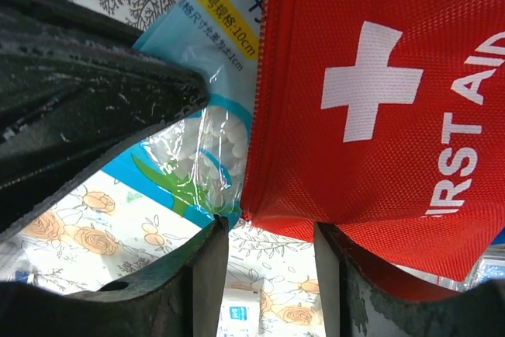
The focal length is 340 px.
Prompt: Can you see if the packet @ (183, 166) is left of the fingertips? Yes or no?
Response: Yes.

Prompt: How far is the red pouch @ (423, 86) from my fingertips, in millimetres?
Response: 82

